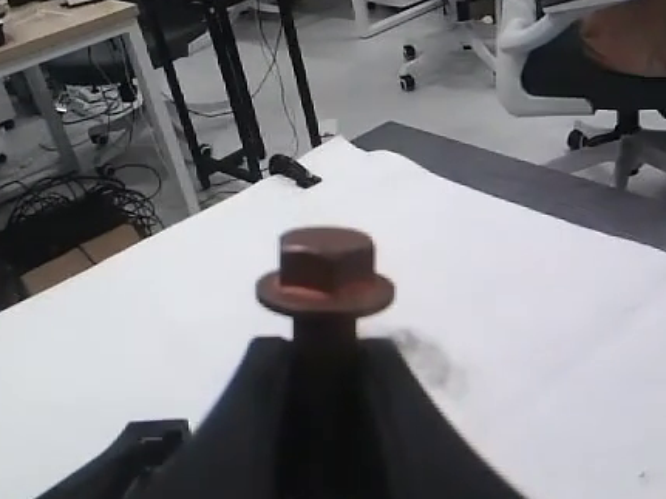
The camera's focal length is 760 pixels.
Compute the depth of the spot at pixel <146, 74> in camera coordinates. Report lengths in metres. 1.79 m or so.
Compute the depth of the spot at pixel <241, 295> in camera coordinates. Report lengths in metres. 0.62 m or so.
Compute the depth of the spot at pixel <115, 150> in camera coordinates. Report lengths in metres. 2.74 m or so.
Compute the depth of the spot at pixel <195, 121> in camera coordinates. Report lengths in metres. 2.86 m or so.
